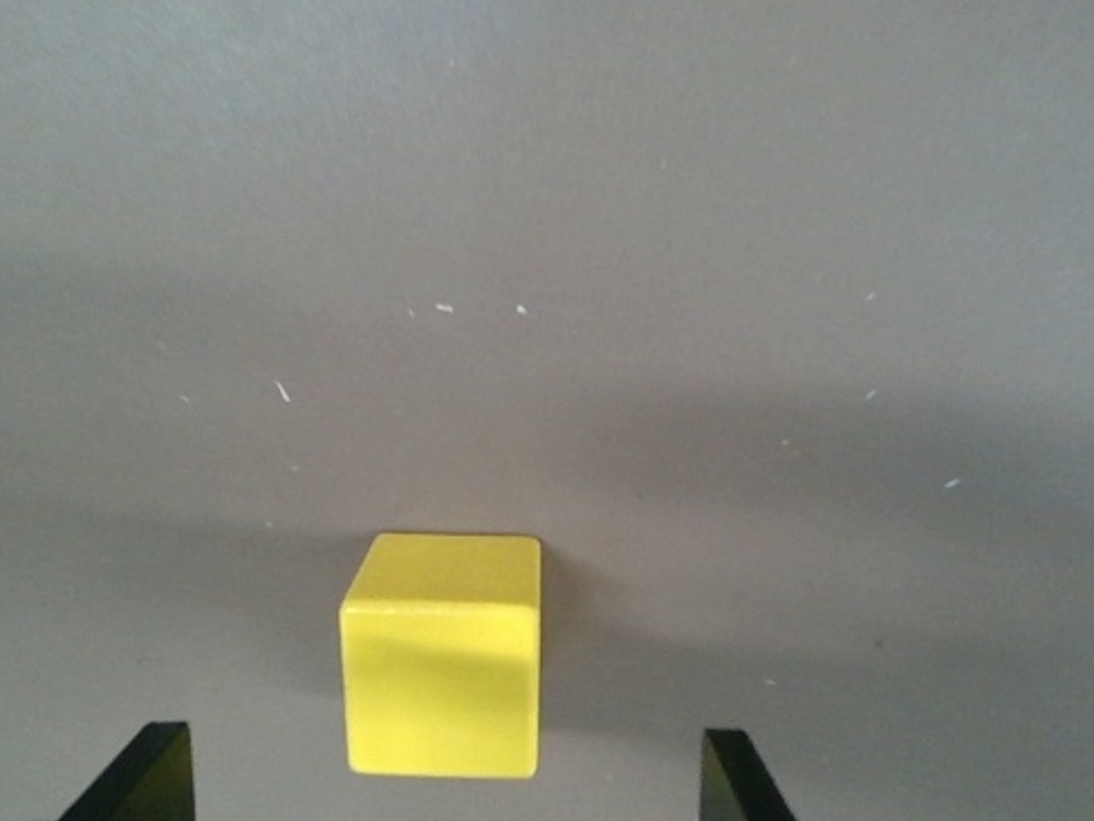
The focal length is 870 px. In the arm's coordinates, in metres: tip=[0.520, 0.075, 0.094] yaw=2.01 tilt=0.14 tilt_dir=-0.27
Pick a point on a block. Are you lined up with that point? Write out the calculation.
Block: pixel (440, 658)
Spot straight below the gripper: (488, 620)
Offset right in the image: about -0.013 m
Offset up in the image: about -0.011 m
Image right, in the arm's axes = (cos(yaw), sin(yaw)) = (cos(2.01), sin(2.01)) = (-0.425, 0.905)
Image up, in the arm's axes = (-sin(yaw), cos(yaw)) = (-0.905, -0.425)
Move = offset right * image right + offset up * image up = -0.013 * (-0.425, 0.905) + (-0.011) * (-0.905, -0.425) = (0.015, -0.007) m
Target = tip + move = (0.520, 0.075) + (0.015, -0.007) = (0.535, 0.068) m
Distance to move = sqrt(0.015^2 + (-0.007)^2) = 0.017 m
Lined up (within 0.02 m)? 0.017 < 0.02, so yes
